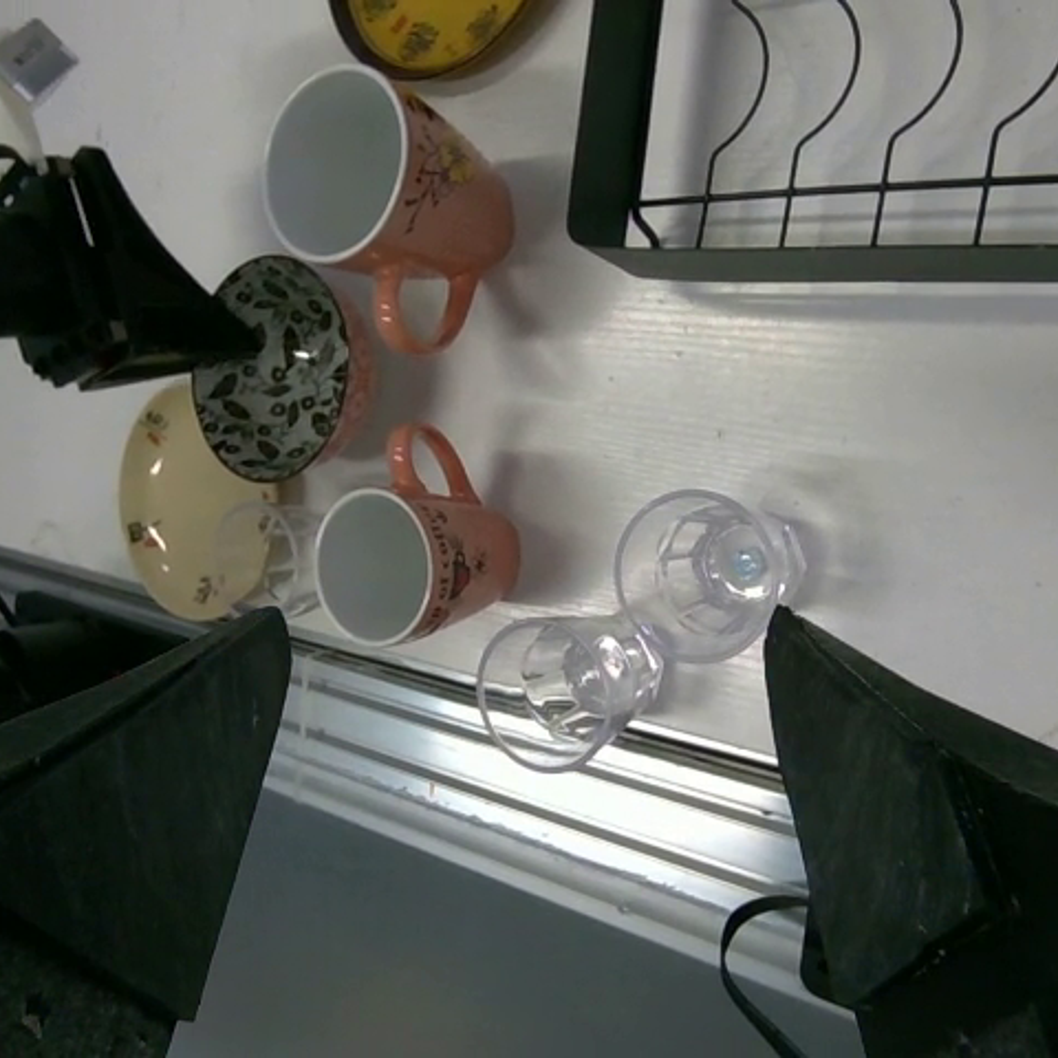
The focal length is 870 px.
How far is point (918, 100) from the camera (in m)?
0.33
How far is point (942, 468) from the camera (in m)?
0.34
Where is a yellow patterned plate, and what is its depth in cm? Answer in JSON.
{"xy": [406, 38], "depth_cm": 45.6}
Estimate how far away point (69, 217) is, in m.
0.39
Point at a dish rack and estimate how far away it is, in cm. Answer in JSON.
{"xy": [840, 142], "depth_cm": 34.3}
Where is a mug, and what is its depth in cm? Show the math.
Position in the image: (355, 177)
Endpoints: (285, 106), (474, 287)
Span in pixels = sqrt((474 - 285)**2 + (287 - 106)**2) = 262 px
Real span ~ 11.2 cm
Depth = focal length * real span / span in pixels = 870 * 11.2 / 262 = 37.2 cm
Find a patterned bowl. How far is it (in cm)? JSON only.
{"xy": [283, 408], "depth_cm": 44.6}
